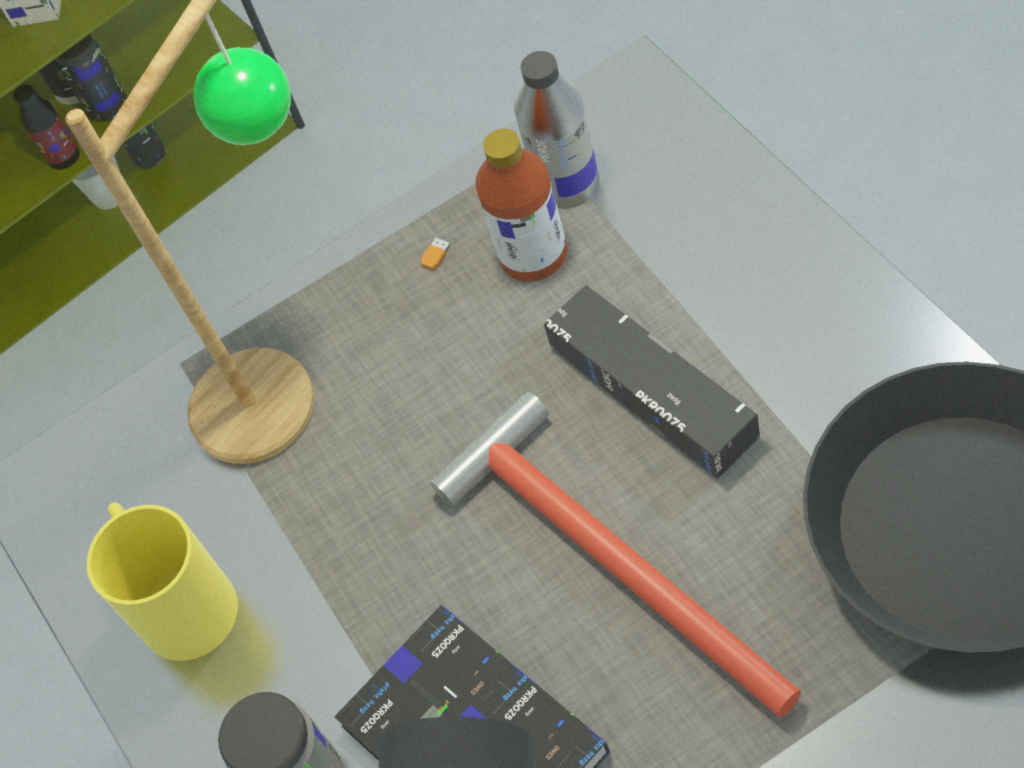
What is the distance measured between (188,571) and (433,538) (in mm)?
204

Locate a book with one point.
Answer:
(467,687)

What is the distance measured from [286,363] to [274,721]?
0.37m

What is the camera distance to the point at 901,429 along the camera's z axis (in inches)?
53.78

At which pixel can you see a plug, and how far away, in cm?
(434, 254), 153.0 cm

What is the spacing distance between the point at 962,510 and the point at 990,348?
989 mm

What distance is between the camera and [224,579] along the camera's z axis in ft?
4.51

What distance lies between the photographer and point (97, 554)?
132.3cm

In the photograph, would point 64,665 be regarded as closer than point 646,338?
No

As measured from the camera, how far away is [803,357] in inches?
55.95

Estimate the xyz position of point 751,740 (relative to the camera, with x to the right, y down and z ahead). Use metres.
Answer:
(0.175, 0.260, 1.265)

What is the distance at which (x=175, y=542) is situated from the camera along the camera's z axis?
1.38 meters

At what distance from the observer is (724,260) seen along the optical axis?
4.866 ft

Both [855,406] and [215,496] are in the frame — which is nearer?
[855,406]

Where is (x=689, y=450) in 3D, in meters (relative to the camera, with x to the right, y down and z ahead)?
(0.141, 0.053, 1.381)

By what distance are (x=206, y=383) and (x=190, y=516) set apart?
0.12 metres

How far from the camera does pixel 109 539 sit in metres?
1.33

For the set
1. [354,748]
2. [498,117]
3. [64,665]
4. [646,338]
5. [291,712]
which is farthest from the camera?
[498,117]

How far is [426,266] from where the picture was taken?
1.53m
